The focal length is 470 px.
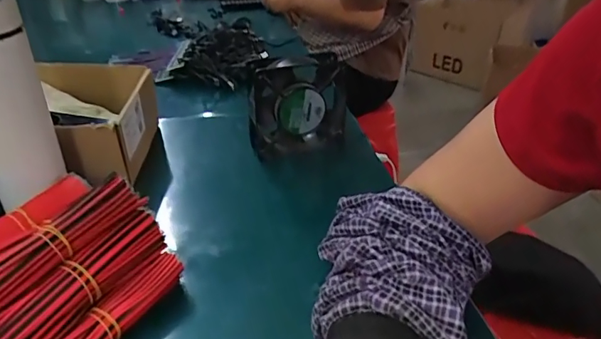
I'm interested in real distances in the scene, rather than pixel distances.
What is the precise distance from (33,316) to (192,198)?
0.257 m

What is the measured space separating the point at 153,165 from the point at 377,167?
538 millimetres

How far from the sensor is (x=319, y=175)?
641 millimetres

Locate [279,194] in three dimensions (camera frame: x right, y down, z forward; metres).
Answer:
(-0.028, 0.033, 0.616)

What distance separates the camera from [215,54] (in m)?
0.865

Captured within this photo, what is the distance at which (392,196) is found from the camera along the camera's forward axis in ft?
1.211

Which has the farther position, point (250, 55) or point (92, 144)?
point (250, 55)

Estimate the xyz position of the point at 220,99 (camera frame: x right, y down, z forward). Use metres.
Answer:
(-0.133, -0.116, 0.778)

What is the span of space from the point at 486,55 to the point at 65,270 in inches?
103.71

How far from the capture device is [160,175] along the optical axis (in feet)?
3.452

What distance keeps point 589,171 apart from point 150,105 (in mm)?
718

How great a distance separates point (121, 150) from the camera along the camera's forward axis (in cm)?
54.3

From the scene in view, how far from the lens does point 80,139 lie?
53.5cm

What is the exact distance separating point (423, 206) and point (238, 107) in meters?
0.436

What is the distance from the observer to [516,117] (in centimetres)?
30.5

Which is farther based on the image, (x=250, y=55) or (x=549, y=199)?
(x=250, y=55)

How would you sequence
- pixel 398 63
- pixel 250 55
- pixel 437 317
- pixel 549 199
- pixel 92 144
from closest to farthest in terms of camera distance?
pixel 437 317 < pixel 549 199 < pixel 92 144 < pixel 250 55 < pixel 398 63

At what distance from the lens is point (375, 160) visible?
0.694 meters

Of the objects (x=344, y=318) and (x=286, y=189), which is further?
(x=286, y=189)

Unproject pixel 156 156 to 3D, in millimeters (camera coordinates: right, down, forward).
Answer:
(-306, -28, 1004)

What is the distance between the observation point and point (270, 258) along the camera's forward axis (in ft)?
1.543

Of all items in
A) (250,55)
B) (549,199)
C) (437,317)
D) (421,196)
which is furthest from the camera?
(250,55)

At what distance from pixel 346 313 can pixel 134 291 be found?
6.90 inches
